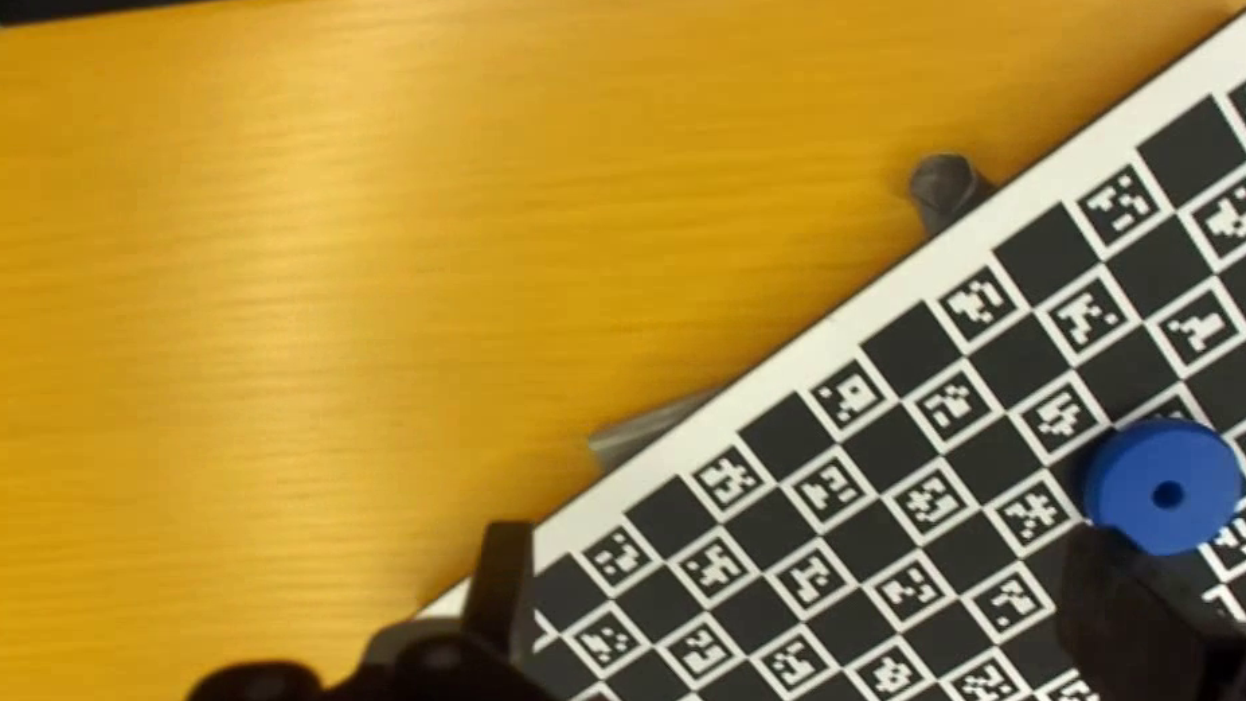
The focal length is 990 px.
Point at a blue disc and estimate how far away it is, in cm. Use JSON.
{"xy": [1163, 481], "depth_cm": 25.7}
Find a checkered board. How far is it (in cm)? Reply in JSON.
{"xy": [1210, 272], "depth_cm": 25.0}
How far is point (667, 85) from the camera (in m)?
0.267
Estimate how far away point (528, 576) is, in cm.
14.3
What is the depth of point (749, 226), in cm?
27.5
